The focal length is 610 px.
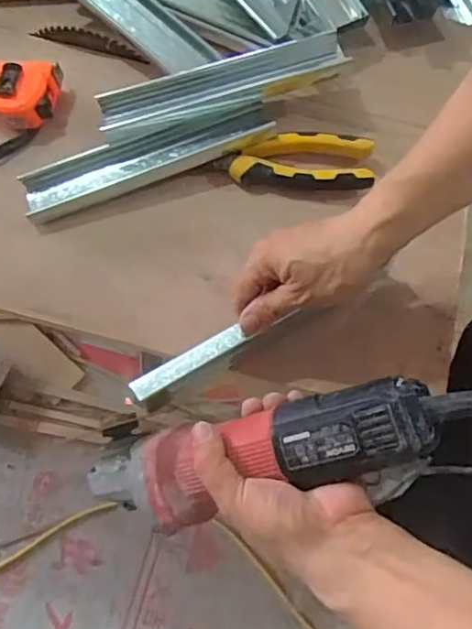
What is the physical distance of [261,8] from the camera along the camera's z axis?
1.899 feet

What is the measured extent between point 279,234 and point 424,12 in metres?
0.33

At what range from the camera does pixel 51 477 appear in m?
1.23

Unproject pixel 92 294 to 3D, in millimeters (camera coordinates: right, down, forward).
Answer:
(-124, -18, 530)

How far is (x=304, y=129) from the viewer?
0.58 meters

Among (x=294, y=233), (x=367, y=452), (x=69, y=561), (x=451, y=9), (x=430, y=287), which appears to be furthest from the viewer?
(x=69, y=561)

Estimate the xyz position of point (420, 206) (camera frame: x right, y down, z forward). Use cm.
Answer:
(12.3, -7.3, 40.0)

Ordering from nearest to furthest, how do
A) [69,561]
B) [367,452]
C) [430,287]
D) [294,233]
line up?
[367,452]
[294,233]
[430,287]
[69,561]

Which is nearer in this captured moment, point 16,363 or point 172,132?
point 172,132

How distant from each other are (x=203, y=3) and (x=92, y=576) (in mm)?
1013

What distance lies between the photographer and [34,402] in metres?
1.25

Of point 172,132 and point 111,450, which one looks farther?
point 172,132

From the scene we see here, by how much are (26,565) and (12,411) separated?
281mm

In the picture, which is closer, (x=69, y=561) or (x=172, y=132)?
(x=172, y=132)

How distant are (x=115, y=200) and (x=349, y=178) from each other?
21.6 centimetres

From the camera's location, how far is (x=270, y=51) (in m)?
0.56

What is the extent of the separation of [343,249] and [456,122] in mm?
111

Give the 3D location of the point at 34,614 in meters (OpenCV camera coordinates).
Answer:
(-0.360, 0.533, 1.156)

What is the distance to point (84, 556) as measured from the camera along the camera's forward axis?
1.19 m

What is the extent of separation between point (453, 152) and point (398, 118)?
24.4cm

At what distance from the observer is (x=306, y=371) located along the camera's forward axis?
51.9 centimetres

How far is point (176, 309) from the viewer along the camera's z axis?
53.9 cm

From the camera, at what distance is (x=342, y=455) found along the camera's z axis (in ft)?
1.28
